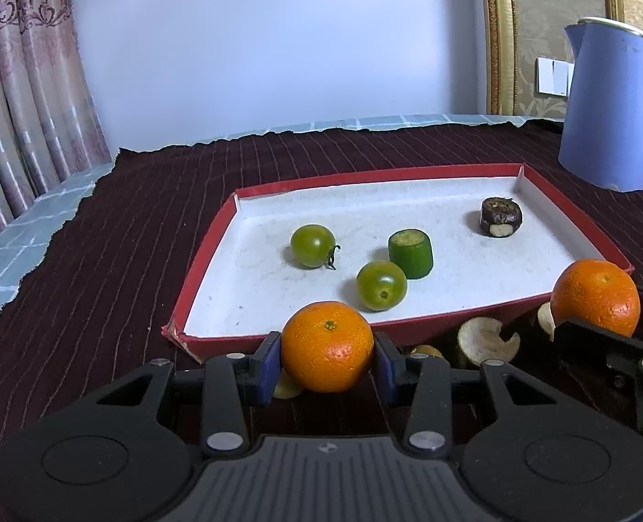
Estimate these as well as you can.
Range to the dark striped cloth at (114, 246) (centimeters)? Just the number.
35.0

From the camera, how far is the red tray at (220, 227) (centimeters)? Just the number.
29.5

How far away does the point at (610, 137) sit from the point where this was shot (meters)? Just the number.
0.300

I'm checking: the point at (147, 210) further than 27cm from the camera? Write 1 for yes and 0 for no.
1

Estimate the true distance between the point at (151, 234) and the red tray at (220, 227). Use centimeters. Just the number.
12.1

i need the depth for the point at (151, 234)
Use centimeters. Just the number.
35.7

